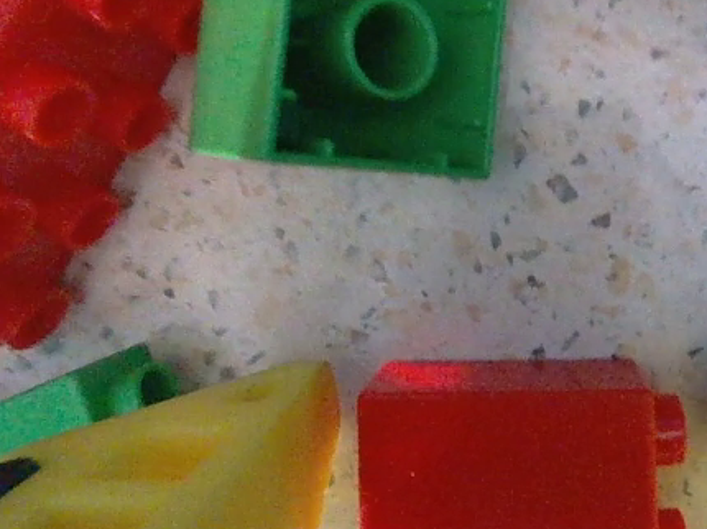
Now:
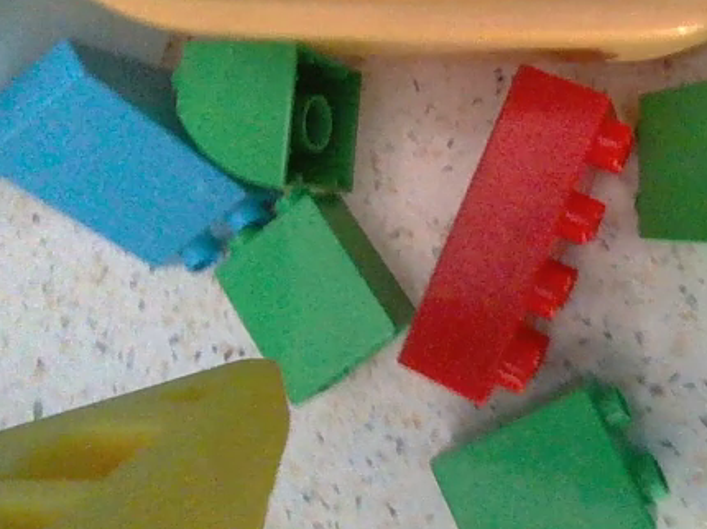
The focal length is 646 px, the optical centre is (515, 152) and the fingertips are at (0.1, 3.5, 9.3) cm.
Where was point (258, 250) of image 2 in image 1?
out of view
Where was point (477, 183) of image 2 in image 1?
out of view
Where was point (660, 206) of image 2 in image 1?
[208, 99]
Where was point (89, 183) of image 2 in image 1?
out of view
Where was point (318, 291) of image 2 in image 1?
out of view
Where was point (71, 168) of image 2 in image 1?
out of view
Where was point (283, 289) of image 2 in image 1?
out of view
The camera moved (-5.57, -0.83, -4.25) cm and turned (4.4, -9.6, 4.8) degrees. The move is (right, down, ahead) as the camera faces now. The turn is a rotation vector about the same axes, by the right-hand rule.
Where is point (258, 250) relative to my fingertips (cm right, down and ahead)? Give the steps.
Match in image 1: out of view, so can't triangulate
Depth by eye ≈ 15.0 cm
Right of the camera = (x - centre x) · depth / focal length = (258 - 515) · 15.0 / 646 = -6.0 cm
Down from the camera = (y - centre y) · depth / focal length = (250 - 152) · 15.0 / 646 = 2.3 cm
From the fingertips = (right, down, depth) - fingertips = (-6.0, 2.3, 15.0) - (0.1, 3.5, 9.3) = (-6.1, -1.2, 5.7) cm
If I closed now, would that point be between the fingertips? no
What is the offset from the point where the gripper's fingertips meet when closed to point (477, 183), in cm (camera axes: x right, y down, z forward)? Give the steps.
Match in image 1: out of view, so can't triangulate
Depth by eye ≈ 12.8 cm
Right of the camera = (x - centre x) · depth / focal length = (477 - 515) · 12.8 / 646 = -0.8 cm
Down from the camera = (y - centre y) · depth / focal length = (183 - 152) · 12.8 / 646 = 0.6 cm
From the fingertips = (right, down, depth) - fingertips = (-0.8, 0.6, 12.8) - (0.1, 3.5, 9.3) = (-0.9, -2.9, 3.5) cm
If I closed now, would that point be between the fingertips? no
